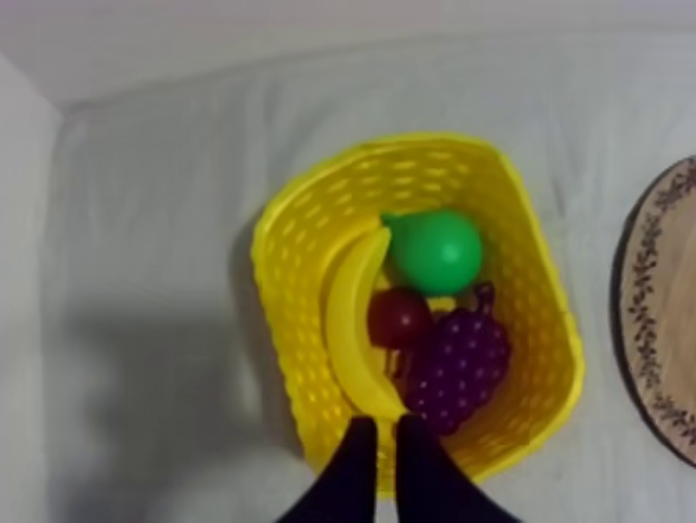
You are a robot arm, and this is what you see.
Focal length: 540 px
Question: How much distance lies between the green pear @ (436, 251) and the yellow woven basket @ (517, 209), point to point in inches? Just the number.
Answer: 2.8

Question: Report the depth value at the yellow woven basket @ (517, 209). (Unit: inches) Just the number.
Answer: 13.7

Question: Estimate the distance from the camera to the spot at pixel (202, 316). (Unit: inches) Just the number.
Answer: 18.1

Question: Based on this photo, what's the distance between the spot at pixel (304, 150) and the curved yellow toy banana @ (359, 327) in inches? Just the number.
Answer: 6.7

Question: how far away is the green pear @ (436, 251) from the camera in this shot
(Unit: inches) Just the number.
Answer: 15.6

